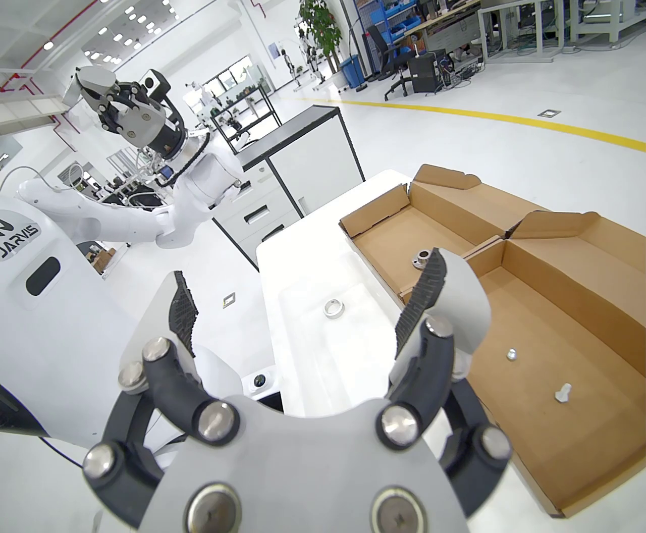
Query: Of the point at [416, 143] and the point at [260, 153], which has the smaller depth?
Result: the point at [260, 153]
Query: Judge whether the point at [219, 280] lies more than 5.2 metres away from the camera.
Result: no
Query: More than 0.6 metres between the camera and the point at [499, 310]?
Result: no
